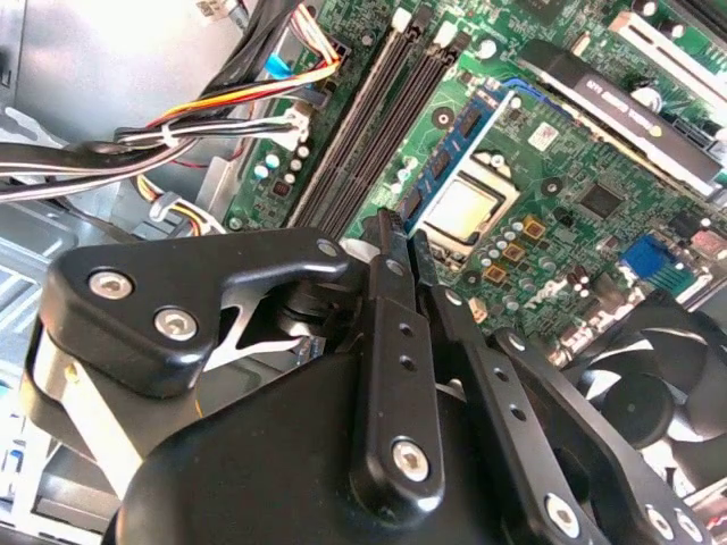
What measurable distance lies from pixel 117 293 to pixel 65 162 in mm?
140

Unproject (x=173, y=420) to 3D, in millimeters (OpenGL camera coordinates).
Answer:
(-30, -24, -70)

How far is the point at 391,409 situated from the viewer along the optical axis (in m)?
0.072

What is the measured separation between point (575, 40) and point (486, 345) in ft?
0.590

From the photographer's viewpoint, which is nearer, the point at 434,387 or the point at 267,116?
the point at 434,387

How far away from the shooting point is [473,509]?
7.0 cm

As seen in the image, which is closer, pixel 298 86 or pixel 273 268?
pixel 273 268

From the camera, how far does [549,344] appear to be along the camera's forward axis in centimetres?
31.7

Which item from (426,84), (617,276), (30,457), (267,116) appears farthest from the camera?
(617,276)

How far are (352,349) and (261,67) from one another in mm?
145

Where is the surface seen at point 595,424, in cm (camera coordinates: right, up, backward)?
(5.2, -3.5, -10.0)

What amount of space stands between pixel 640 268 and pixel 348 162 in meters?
0.180

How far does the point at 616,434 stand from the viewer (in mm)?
99

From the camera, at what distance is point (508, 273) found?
0.289 m

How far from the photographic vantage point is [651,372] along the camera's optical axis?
0.713 feet

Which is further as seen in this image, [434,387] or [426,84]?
[426,84]

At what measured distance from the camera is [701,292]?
0.803 feet

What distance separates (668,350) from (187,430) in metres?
0.233

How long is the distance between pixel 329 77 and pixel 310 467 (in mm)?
210

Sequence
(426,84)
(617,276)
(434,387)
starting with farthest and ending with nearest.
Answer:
(617,276) > (426,84) > (434,387)

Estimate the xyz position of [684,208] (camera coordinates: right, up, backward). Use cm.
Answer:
(18.7, 3.5, -25.8)

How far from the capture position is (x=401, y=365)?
8.4cm

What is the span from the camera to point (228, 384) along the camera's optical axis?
1.091ft
